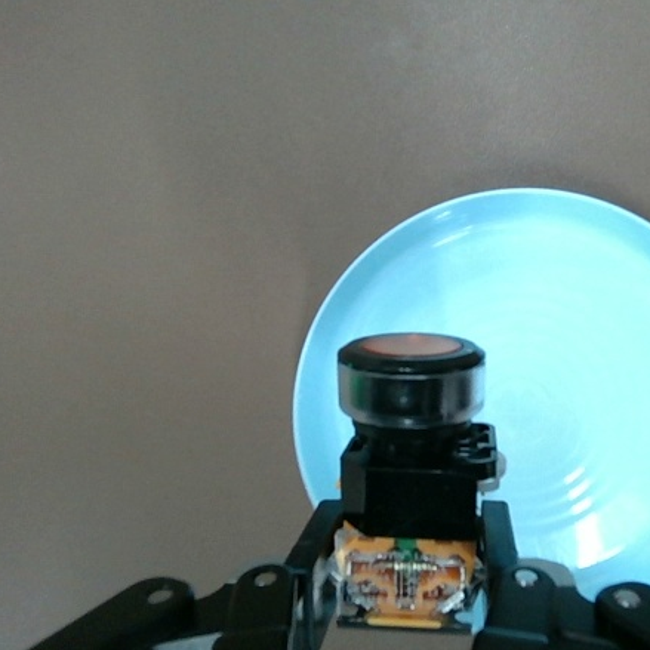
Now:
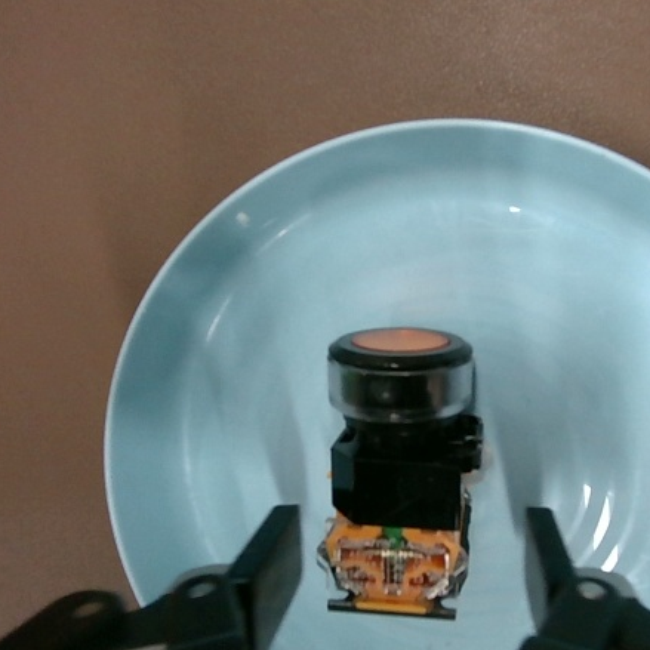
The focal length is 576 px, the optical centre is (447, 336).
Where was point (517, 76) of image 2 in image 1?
[552, 158]
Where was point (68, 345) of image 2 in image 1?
[248, 339]
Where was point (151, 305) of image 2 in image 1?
[328, 307]
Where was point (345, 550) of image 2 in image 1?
moved
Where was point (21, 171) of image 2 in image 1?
[220, 222]
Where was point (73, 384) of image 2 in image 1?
[250, 366]
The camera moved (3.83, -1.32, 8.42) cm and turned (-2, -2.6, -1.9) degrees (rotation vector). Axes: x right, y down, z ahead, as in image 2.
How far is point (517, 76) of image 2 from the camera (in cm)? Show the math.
Match in image 1: (552, 158)
Lens distortion: small
Corrected for the turn = (552, 158) rotated by (2, 2.6, 1.9) degrees = (587, 138)
Shift in x = 587 − 517 = 70 px
Pixels from centre = 587 − 447 = 140 px
Depth = (focal length × move right − pixels from centre × move ahead) / shift = (576 × 3.83 − 140 × 8.42) / 70 = (2206.08 − 1178.8) / 70 = 1027.28 / 70 = 14.7 cm
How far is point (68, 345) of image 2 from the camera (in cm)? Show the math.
Match in image 1: (248, 339)
Lens distortion: small
Corrected for the turn = (248, 339) rotated by (2, 2.6, 1.9) degrees = (277, 313)
Shift in x = 277 − 68 = 209 px
Pixels from centre = 277 − 447 = -170 px
Depth = (focal length × move right − pixels from centre × move ahead) / shift = (576 × 3.83 − (-170) × 8.42) / 209 = (2206.08 − (-1431.4)) / 209 = 3637.48 / 209 = 17.4 cm
